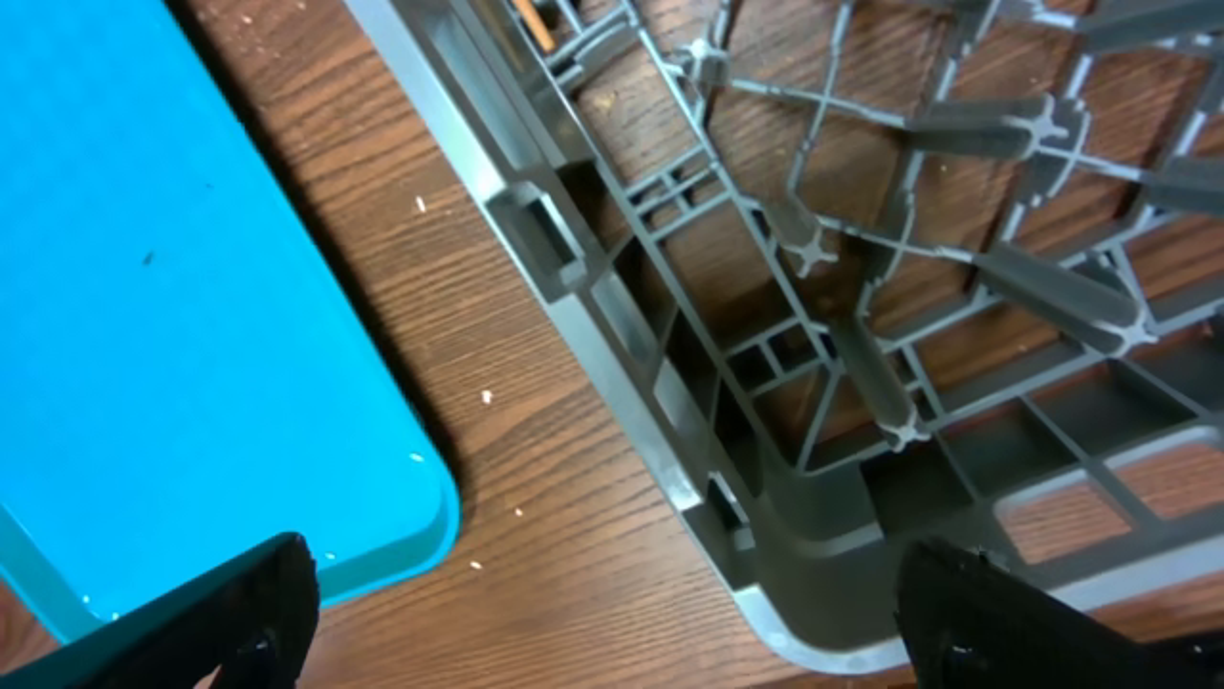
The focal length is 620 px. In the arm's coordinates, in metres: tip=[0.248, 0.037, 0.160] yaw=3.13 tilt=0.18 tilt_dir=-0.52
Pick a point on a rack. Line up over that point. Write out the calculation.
Rack: at (632, 326)
Where the gripper would land: (649, 389)
Offset right in the image ≈ -0.008 m
Offset up in the image ≈ 0.010 m
Image right, in the arm's axes = (cos(yaw), sin(yaw)) = (cos(3.13), sin(3.13)) = (-1.000, 0.012)
Image up, in the arm's axes = (-sin(yaw), cos(yaw)) = (-0.012, -1.000)
Move = offset right × image right + offset up × image up = -0.008 × (-1.000, 0.012) + 0.010 × (-0.012, -1.000) = (0.008, -0.010) m
New position = tip + move = (0.248, 0.037) + (0.008, -0.010) = (0.256, 0.027) m
Distance to move = √(0.008² + (-0.010)²) = 0.013 m
Lined up before moving (within 0.02 m)? 0.013 < 0.02, so yes
